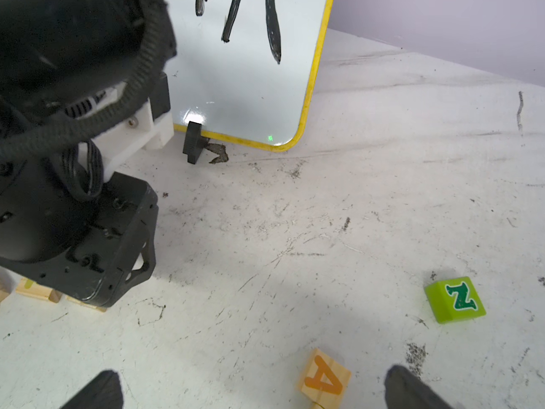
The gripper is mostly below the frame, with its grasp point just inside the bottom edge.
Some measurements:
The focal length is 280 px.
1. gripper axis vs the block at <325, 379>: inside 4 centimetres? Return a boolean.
false
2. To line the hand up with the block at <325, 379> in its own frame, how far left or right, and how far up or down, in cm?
right: 5.3, down: 9.6
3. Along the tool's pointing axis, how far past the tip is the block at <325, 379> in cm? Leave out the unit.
7.2
